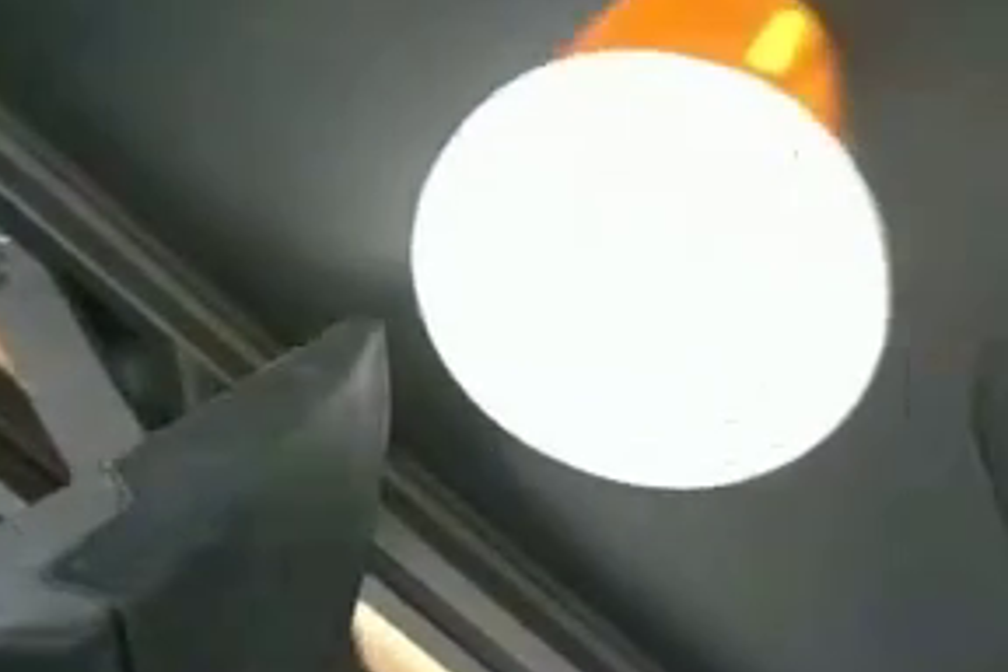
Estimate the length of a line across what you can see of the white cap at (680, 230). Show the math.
True span ~ 4.8 cm
Opposite edges: (418, 301), (864, 181)
Span in pixels = sqrt((864 - 418)**2 + (301 - 181)**2) = 462 px
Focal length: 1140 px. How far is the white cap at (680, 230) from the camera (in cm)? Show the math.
Depth = focal length * true span / span in pixels = 1140 * 4.8 / 462 = 11.8 cm
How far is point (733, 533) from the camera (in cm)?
21.3
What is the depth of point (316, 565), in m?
0.09
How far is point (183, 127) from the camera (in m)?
0.20
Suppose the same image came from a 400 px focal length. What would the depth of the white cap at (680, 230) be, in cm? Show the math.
Depth = focal length * true span / span in pixels = 400 * 4.8 / 462 = 4.2 cm
